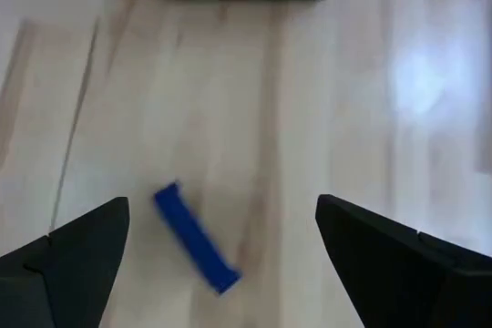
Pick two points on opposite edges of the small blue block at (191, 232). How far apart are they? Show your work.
Real size ≈ 7.1 cm
Edge pixels: (161, 188), (230, 288)
Size in pixels = √((230 - 161)² + (288 - 188)²) = 121 px
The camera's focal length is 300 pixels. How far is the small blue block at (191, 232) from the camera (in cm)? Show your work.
Depth = focal length · real size / size in pixels = 300 · 7.1 / 121 = 17.6 cm
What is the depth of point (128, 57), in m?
0.203
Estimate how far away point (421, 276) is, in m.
0.063
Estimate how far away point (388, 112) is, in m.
0.244
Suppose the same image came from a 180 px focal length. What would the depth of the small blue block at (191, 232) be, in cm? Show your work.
Depth = focal length · real size / size in pixels = 180 · 7.1 / 121 = 10.6 cm
